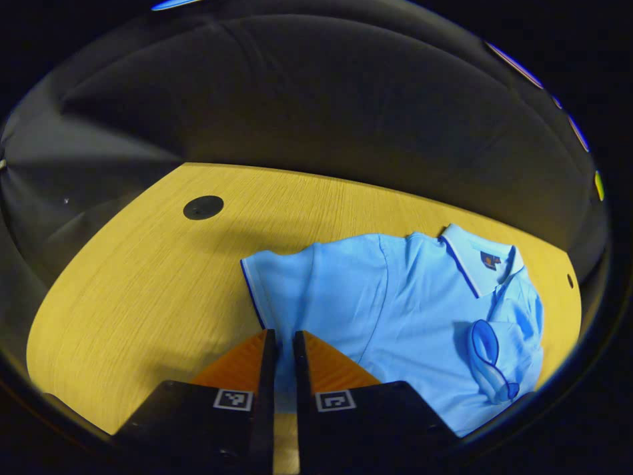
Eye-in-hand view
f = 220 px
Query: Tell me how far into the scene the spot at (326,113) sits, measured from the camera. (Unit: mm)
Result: 222 millimetres
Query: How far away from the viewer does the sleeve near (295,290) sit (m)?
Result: 0.18 metres
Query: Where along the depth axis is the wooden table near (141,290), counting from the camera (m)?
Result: 0.15 metres
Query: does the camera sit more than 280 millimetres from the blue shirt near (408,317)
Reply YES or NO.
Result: NO
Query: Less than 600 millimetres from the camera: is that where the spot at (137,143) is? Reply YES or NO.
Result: YES
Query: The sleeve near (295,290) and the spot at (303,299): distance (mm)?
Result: 11 millimetres
